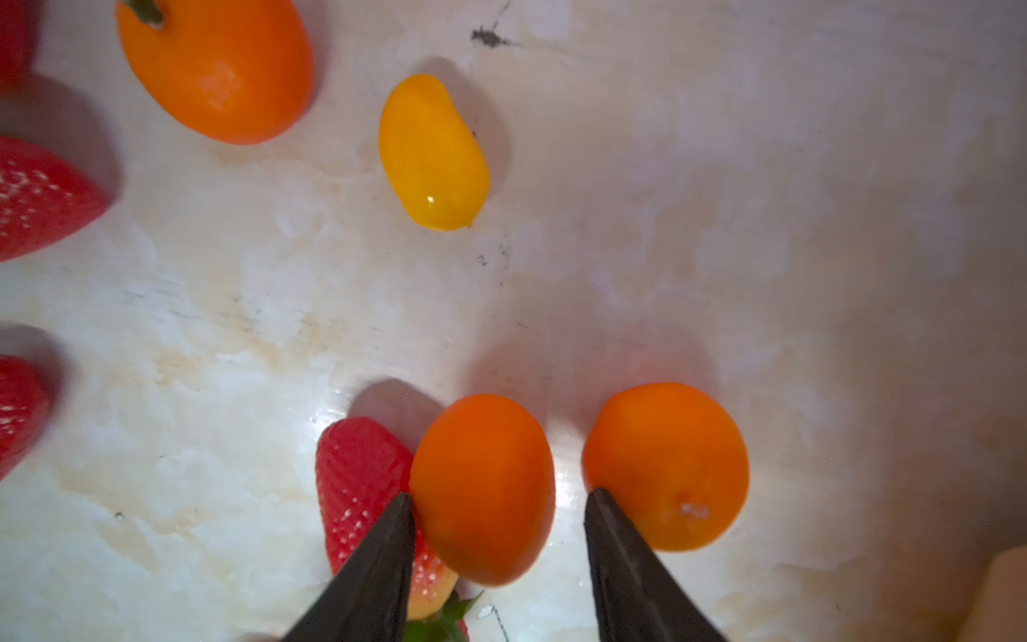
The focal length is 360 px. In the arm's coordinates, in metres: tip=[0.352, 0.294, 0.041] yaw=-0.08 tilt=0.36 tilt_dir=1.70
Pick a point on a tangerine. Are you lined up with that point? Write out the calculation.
Tangerine: pixel (482, 489)
Where the gripper would land: (503, 515)
Gap right in the picture ≈ -0.004 m
Gap up in the picture ≈ 0.012 m
Picture right, in the arm's axes = (cos(yaw), sin(yaw)) = (cos(-0.08), sin(-0.08)) = (0.997, -0.080)
Picture up, in the arm's axes = (-sin(yaw), cos(yaw)) = (0.080, 0.997)
Move = gap right × picture right + gap up × picture up = -0.004 × (0.997, -0.080) + 0.012 × (0.080, 0.997) = (-0.003, 0.012) m
New position = tip + move = (0.352, 0.294) + (-0.003, 0.012) = (0.349, 0.306) m
Distance to move = √((-0.003)² + 0.012²) = 0.012 m
Lined up (within 0.02 m)? 0.012 < 0.02, so yes
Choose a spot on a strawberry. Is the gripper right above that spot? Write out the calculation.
Strawberry: pixel (362, 489)
Where the gripper would land: (503, 515)
Gap right in the picture ≈ -0.041 m
Gap up in the picture ≈ 0.001 m
Picture right, in the arm's axes = (cos(yaw), sin(yaw)) = (cos(-0.08), sin(-0.08)) = (0.997, -0.080)
Picture up, in the arm's axes = (-sin(yaw), cos(yaw)) = (0.080, 0.997)
Move = gap right × picture right + gap up × picture up = -0.041 × (0.997, -0.080) + 0.001 × (0.080, 0.997) = (-0.041, 0.004) m
New position = tip + move = (0.352, 0.294) + (-0.041, 0.004) = (0.311, 0.298) m
Distance to move = √((-0.041)² + 0.004²) = 0.041 m
Lined up (within 0.02 m)? 0.041 ≥ 0.02, so no
